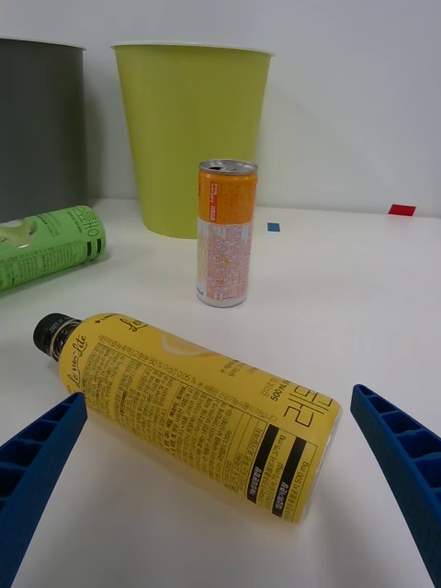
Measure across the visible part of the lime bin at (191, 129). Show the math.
Physical size ≈ 22.5 cm
Edge pixels: (192, 45), (192, 238)
Size in pixels = 238 - 45 = 193 px
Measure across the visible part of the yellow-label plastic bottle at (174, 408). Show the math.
Physical size ≈ 5.9 cm
Edge pixels: (159, 447), (200, 346)
Size in pixels = √((200 - 159)² + (447 - 346)²) = 109 px
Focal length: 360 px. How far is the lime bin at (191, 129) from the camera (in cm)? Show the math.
Depth = focal length · physical size / size in pixels = 360 · 22.5 / 193 = 42.0 cm
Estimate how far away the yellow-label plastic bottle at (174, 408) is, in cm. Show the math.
Depth = focal length · physical size / size in pixels = 360 · 5.9 / 109 = 19.5 cm
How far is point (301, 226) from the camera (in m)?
0.577
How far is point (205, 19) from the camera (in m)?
0.516
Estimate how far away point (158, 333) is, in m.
0.220
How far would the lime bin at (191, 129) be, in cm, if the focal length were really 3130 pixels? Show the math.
Depth = focal length · physical size / size in pixels = 3130 · 22.5 / 193 = 364.9 cm
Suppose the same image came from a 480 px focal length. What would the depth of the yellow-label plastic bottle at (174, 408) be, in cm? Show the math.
Depth = focal length · physical size / size in pixels = 480 · 5.9 / 109 = 26.0 cm
